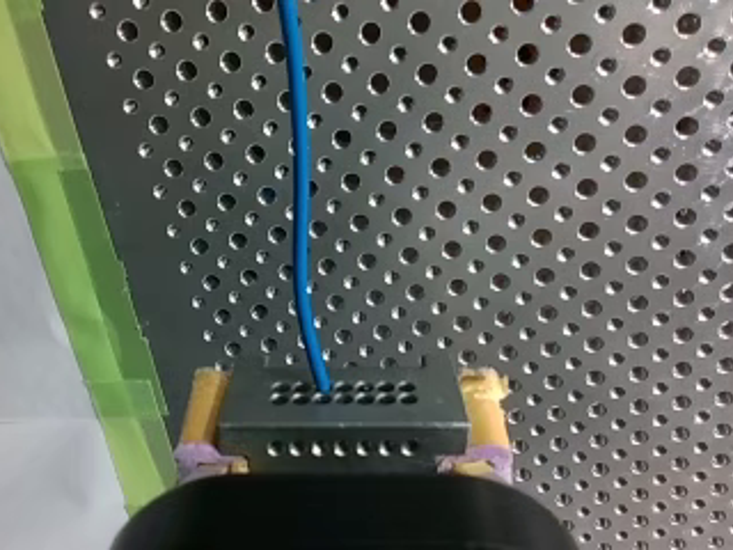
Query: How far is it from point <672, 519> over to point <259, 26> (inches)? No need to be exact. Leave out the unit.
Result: 13
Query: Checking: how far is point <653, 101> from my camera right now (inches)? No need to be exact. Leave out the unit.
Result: 11
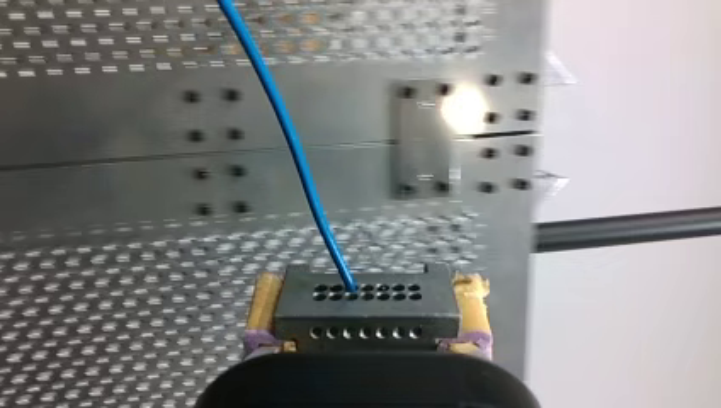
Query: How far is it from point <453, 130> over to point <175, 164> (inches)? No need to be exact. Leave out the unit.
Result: 9
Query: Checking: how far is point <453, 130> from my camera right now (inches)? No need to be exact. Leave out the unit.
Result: 17
